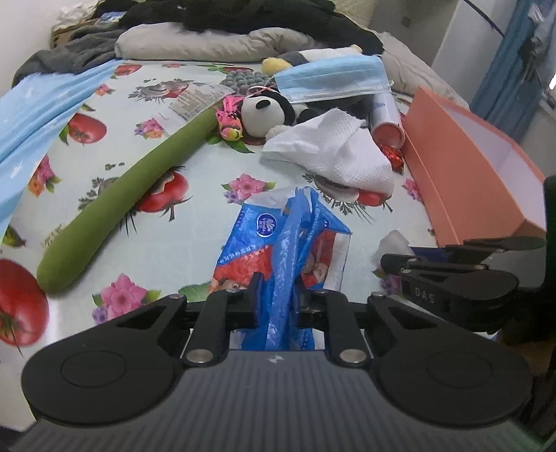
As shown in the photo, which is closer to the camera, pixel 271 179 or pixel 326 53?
pixel 271 179

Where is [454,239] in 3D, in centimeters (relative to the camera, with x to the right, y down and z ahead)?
(20.6, 2.4, 25.2)

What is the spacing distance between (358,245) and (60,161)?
0.349m

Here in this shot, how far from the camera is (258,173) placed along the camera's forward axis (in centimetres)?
30.1

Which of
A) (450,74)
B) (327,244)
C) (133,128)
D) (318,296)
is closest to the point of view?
(318,296)

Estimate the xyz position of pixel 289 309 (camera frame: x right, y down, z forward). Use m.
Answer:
(0.006, 0.045, 0.124)

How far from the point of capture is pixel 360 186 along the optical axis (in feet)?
1.013

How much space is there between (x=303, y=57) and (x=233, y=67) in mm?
198

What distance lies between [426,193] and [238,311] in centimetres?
33.7

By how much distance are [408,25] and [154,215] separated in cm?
250.4

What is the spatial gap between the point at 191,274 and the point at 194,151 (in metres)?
0.171

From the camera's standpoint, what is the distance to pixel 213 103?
1.087 feet

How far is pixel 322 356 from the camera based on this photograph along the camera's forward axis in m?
0.059

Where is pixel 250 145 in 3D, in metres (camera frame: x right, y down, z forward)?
(-0.036, -0.098, 0.337)

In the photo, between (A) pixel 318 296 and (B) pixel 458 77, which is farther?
(B) pixel 458 77

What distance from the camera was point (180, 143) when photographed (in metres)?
0.278

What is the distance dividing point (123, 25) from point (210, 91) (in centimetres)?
74.1

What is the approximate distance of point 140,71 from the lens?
429mm

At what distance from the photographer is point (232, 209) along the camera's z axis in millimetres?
255

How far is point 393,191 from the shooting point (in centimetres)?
33.6

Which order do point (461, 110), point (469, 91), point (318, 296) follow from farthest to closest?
point (469, 91)
point (461, 110)
point (318, 296)

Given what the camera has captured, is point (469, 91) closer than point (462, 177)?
No

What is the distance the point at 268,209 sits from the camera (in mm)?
170
